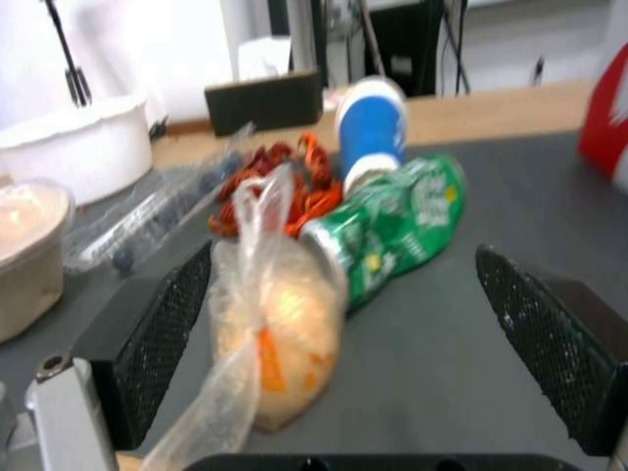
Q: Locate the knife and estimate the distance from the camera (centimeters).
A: Knife not found.
